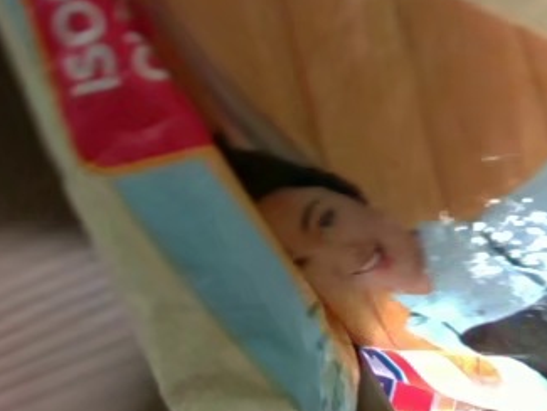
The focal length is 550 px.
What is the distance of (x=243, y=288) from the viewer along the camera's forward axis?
2.39 inches

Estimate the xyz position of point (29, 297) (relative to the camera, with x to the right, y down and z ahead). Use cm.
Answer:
(-4.2, 1.6, 9.4)

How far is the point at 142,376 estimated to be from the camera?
110 millimetres

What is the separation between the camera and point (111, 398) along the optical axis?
11.2cm

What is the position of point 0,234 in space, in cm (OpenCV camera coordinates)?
(-4.3, 0.5, 8.7)

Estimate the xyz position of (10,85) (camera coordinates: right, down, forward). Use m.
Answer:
(-0.036, -0.016, 0.075)

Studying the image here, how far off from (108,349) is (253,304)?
2.15 inches

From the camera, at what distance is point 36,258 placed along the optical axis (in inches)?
3.56

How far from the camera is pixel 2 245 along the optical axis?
8.8cm

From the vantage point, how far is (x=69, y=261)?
92 millimetres

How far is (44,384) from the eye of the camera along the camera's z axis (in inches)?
4.20

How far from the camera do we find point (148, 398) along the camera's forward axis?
114 millimetres

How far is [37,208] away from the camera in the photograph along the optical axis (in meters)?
0.09
